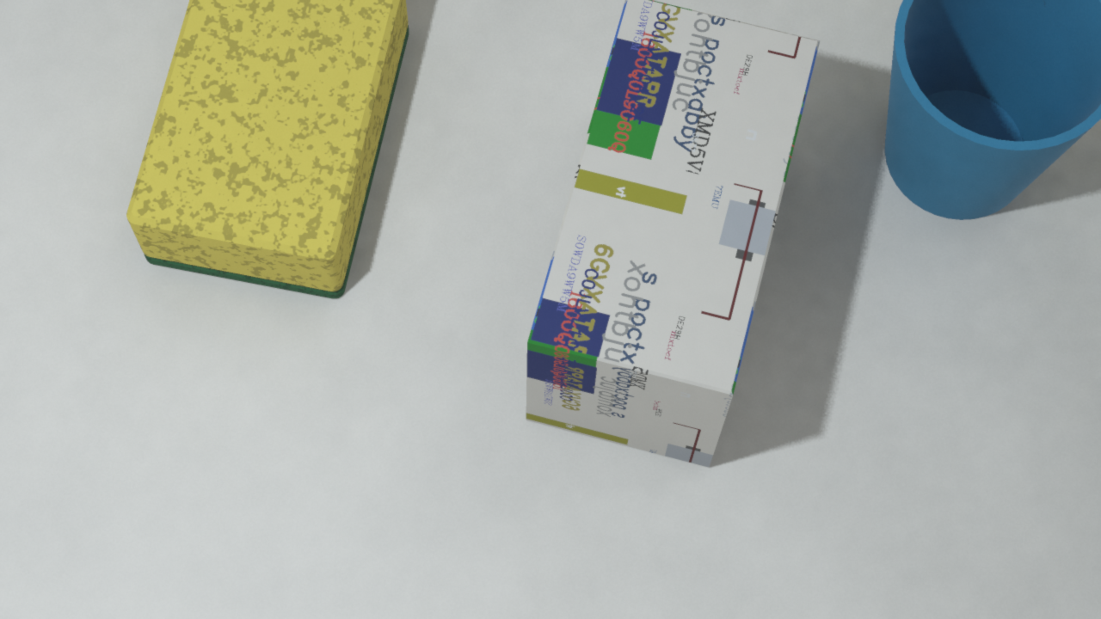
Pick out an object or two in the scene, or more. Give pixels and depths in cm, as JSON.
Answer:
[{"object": "cup", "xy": [990, 94], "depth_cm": 69.0}]

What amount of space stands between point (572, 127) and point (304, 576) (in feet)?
0.593

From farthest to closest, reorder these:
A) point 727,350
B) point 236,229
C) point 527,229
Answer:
point 527,229
point 236,229
point 727,350

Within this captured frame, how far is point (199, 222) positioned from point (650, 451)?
0.163 meters

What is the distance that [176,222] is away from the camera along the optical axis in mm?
635

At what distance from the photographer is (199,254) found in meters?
0.651

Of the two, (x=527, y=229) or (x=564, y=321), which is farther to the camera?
(x=527, y=229)

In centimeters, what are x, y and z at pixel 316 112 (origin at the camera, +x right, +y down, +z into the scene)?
(-7.6, -6.4, 64.9)

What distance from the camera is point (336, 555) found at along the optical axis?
2.089 feet

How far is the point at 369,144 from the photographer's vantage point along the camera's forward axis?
0.660 meters

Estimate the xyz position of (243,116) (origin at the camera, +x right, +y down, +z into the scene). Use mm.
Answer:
(-100, -63, 648)

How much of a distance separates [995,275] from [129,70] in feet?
1.009

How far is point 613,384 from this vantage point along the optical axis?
0.596 m

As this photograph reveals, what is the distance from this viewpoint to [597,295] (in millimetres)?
586

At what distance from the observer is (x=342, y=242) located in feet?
2.113

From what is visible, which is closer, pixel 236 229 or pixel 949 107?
pixel 236 229

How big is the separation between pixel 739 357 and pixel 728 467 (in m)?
0.079

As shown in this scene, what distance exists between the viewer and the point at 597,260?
0.589 m
